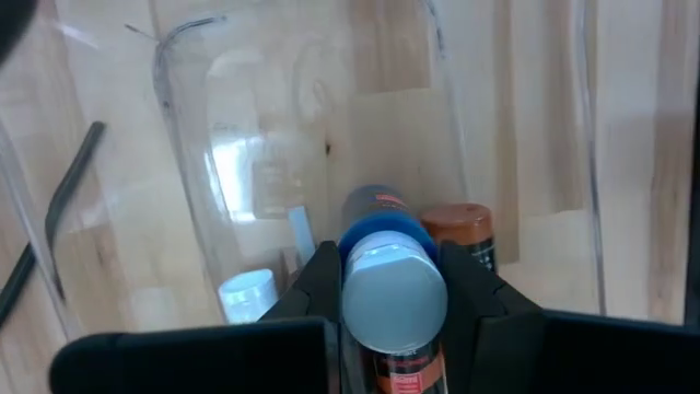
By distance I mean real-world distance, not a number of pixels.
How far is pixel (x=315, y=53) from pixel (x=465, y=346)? Roughly 15.2cm in a straight line.
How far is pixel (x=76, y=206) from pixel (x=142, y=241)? Roughly 3.8cm in a straight line.
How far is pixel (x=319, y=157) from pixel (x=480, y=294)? Roughly 12.8cm in a straight line.
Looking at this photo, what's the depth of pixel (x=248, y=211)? About 18.8cm.
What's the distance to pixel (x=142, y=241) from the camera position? Approximately 18.9cm.
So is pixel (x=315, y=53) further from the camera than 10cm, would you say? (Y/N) Y
